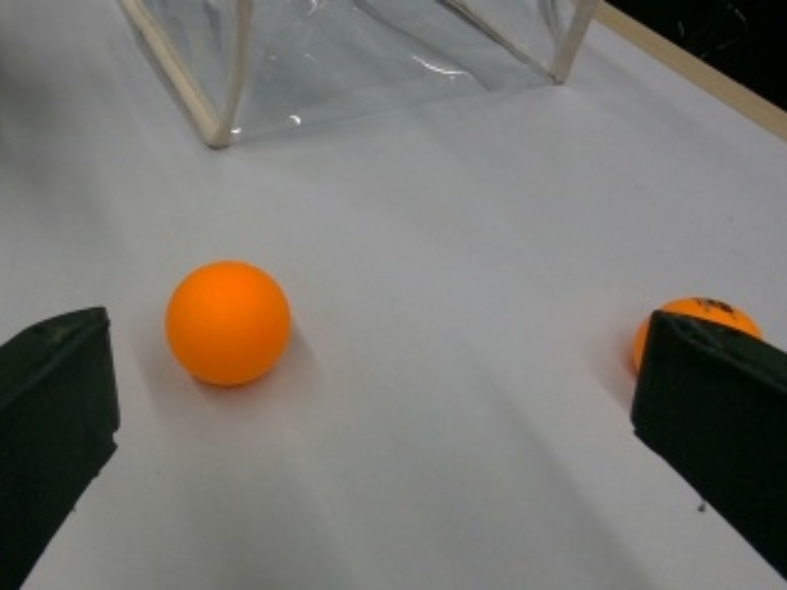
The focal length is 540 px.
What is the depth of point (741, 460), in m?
0.073
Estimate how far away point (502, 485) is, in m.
0.171
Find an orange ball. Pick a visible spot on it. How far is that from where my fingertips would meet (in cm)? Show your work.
Where the fingertips would meet: at (370, 325), depth ≈ 11.2 cm
Orange ball: at (229, 306), depth ≈ 15.8 cm
Ahead = object depth − fingertip depth = 15.8 − 11.2 = 4.6 cm
Right of the fingertips ≈ -3.8 cm
Down from the fingertips ≈ -0.3 cm
Total distance = √(ahead² + right² + down²) = √(4.6² + (-3.8)² + (-0.3)²) = 6.0 cm
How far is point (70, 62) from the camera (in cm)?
28.6
